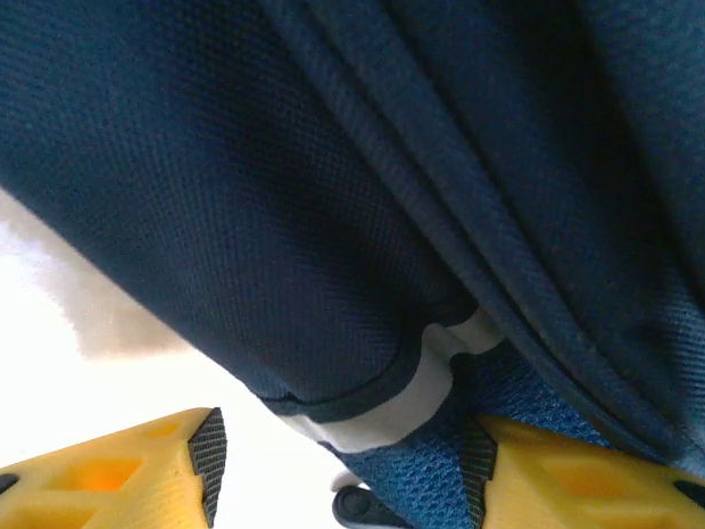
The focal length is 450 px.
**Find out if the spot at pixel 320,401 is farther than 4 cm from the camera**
yes

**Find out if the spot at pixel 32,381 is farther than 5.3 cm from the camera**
yes

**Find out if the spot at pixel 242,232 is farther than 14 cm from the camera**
no

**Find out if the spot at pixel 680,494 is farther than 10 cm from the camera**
no

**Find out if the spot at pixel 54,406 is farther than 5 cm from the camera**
yes

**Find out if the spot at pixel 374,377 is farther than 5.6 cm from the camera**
yes

